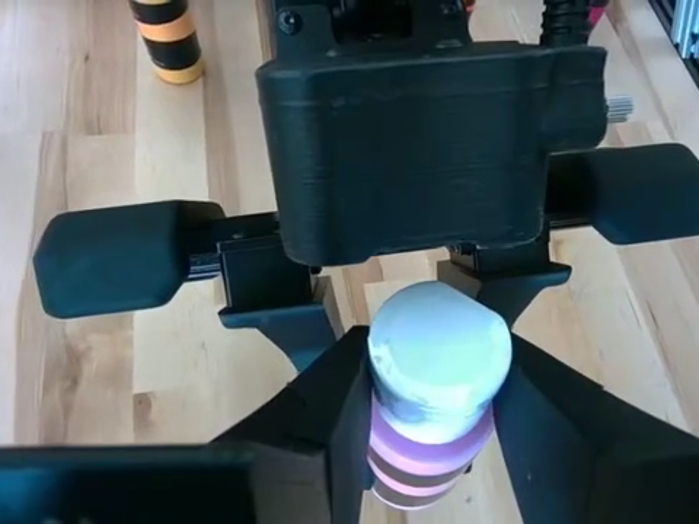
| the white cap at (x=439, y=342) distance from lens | 0.09 metres |
